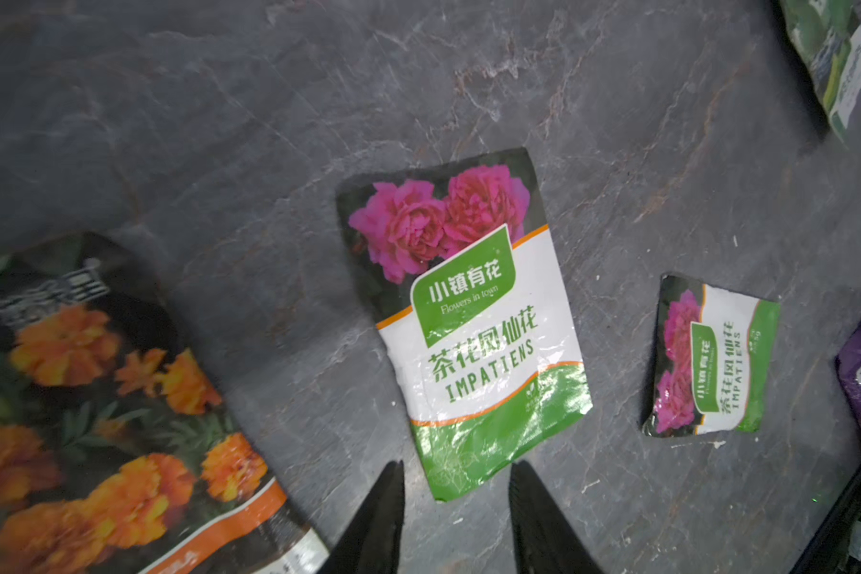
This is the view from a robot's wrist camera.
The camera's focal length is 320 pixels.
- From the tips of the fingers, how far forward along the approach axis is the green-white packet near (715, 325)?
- 14.3 centimetres forward.
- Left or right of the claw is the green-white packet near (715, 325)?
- Going by the photo, right.
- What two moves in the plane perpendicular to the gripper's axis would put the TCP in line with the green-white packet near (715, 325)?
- You'd move 19.7 centimetres right and 4.4 centimetres down.
